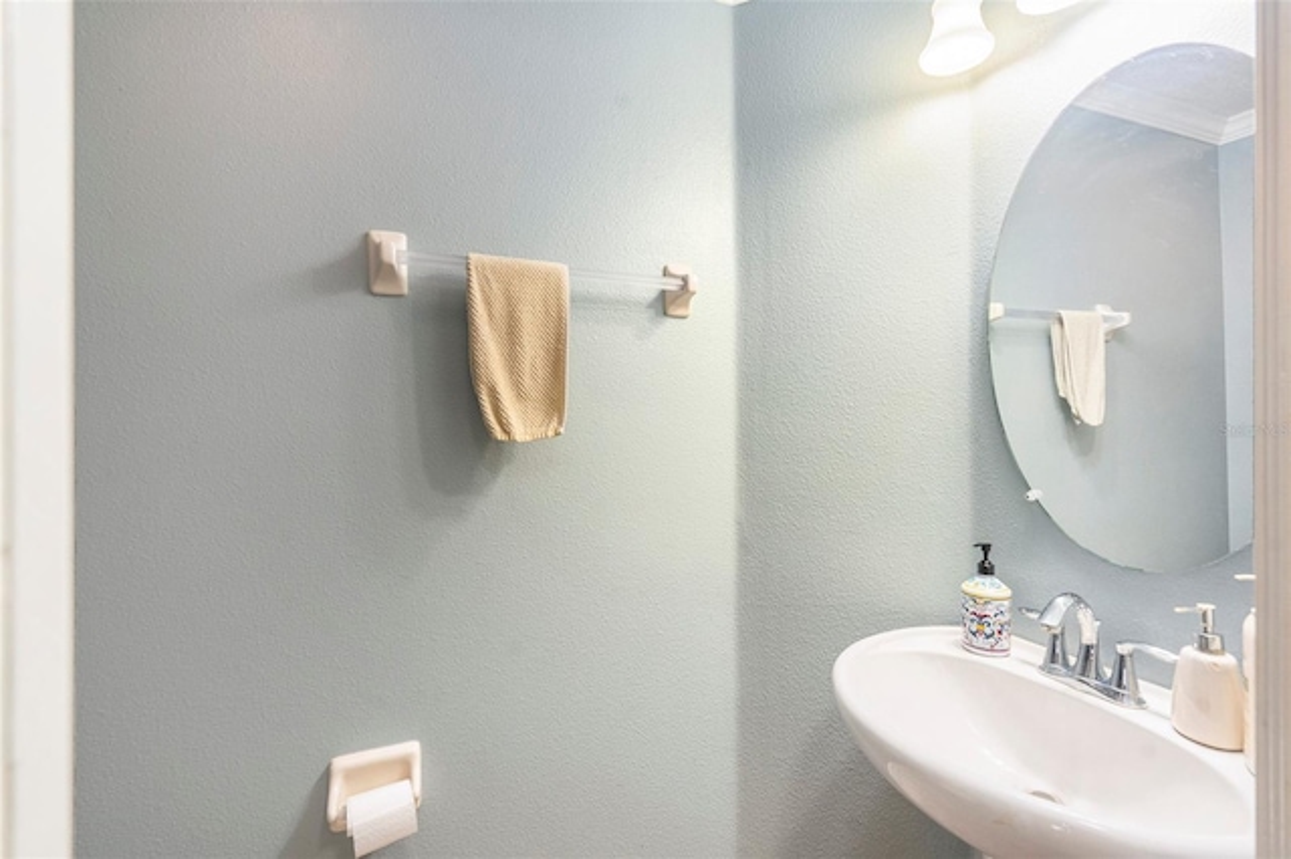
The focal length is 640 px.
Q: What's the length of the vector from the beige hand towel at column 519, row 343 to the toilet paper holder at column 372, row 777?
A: approx 73.1 cm
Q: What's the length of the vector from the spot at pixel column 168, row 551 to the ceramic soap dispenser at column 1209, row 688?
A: approx 141.8 cm
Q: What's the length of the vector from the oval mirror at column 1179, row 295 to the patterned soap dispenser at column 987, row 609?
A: approx 55.2 cm
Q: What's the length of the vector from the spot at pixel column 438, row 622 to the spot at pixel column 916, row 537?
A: approx 86.0 cm
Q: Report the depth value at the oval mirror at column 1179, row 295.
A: Maybe 92.9 cm.
